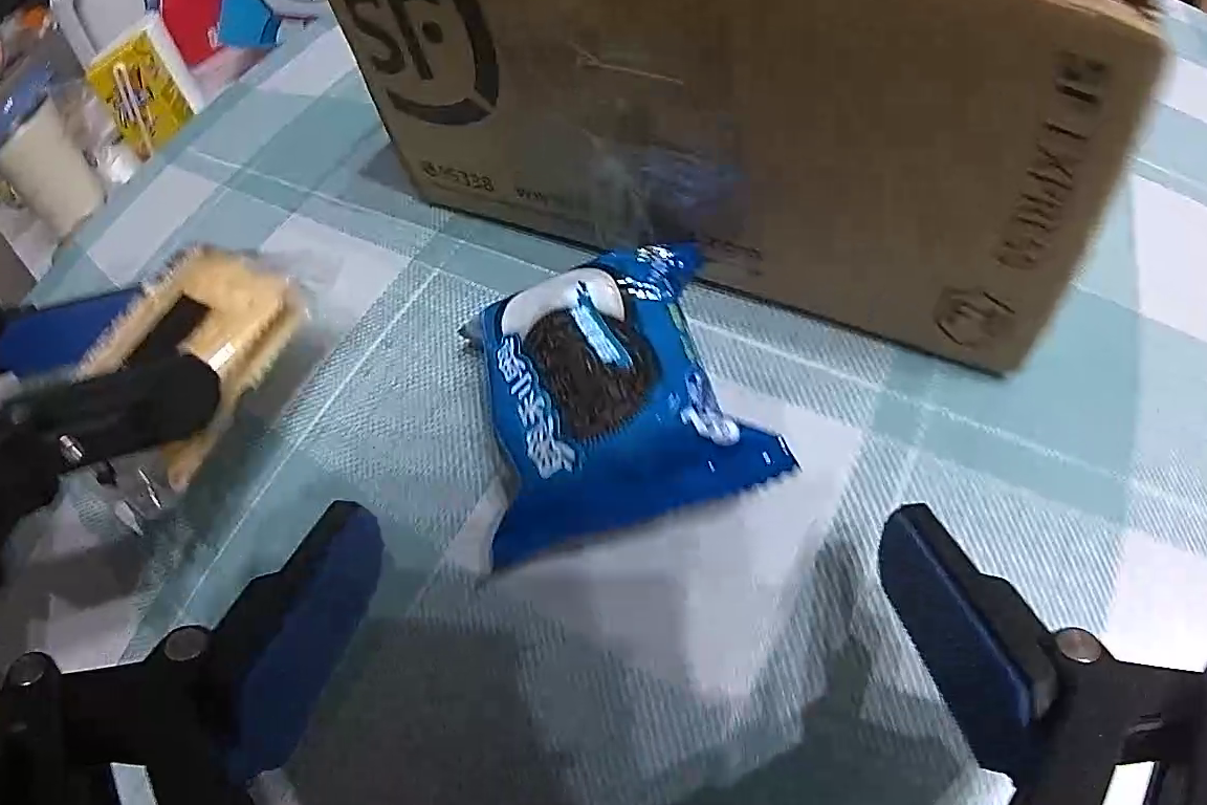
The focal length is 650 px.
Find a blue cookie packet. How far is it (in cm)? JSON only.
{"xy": [613, 432], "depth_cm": 13.0}
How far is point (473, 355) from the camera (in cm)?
18.2
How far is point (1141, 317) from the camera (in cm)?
15.4
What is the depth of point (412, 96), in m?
0.178
